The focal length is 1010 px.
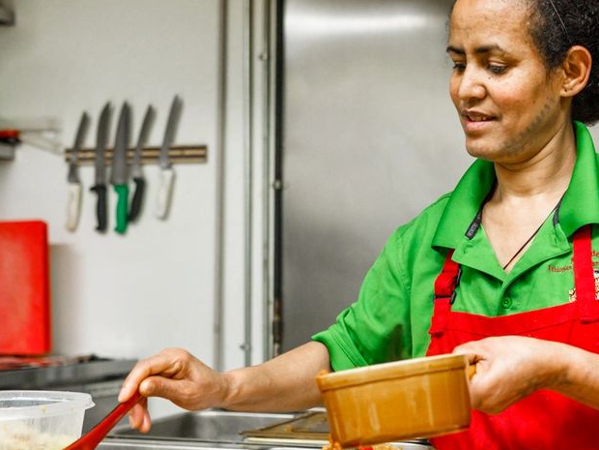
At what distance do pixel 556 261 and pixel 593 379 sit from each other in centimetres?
31

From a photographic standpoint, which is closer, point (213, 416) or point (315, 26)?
point (213, 416)

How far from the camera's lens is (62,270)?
364 cm

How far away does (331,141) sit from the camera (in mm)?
3370

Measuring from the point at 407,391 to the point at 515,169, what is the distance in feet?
2.32

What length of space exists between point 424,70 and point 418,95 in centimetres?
8

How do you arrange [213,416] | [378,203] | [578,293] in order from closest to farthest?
[578,293] → [213,416] → [378,203]

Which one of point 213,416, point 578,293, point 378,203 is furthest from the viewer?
point 378,203

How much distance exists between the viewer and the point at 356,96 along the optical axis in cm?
334

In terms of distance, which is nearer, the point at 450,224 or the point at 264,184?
the point at 450,224

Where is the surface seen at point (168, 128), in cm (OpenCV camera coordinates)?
(-44, -33, 346)

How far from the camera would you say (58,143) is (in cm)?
367

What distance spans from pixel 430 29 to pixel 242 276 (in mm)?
1025

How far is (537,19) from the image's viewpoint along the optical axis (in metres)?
1.40

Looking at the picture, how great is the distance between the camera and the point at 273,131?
341cm

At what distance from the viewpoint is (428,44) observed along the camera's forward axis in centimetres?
325

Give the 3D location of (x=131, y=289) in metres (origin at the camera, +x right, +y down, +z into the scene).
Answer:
(-0.58, 0.22, 3.55)

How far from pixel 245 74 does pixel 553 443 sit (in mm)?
2242

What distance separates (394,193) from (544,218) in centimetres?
179

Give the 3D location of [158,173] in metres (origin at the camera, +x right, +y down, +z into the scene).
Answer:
(-0.48, -0.18, 3.50)

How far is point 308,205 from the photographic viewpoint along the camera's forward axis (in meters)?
3.38

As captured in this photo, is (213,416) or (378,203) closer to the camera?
(213,416)

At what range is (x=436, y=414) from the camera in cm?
93
